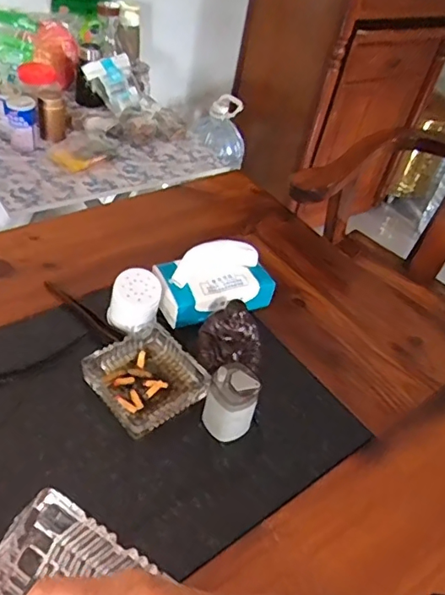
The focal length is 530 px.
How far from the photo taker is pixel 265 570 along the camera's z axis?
55.8 centimetres

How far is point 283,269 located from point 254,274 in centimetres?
11.8

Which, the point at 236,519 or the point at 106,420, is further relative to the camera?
the point at 106,420

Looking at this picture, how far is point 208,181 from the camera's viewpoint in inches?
40.33

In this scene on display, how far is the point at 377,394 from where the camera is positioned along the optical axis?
0.727 m

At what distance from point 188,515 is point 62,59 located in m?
1.411

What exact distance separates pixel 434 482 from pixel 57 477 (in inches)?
17.49

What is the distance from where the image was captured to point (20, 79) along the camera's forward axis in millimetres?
1415

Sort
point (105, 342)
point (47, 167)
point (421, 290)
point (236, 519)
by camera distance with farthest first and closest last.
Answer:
point (421, 290)
point (47, 167)
point (105, 342)
point (236, 519)

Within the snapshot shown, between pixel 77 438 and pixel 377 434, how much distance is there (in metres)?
0.368

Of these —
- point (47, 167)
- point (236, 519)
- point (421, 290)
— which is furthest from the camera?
point (421, 290)

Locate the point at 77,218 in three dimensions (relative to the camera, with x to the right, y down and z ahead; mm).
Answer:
(-233, -127, 851)

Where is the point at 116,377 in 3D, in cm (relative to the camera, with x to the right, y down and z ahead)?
(-13.2, 10.0, 67.1)

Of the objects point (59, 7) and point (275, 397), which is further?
point (59, 7)

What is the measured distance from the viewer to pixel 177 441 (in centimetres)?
64.4

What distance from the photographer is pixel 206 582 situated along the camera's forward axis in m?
0.544

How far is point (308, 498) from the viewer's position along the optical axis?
0.600 meters

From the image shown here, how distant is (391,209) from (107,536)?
231.8cm

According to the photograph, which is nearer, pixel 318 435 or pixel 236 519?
pixel 236 519

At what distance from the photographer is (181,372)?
0.698 meters

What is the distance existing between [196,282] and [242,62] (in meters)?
1.489

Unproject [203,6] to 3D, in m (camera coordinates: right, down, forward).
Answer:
(-0.067, -1.000, 1.809)

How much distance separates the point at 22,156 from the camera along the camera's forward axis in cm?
129.0
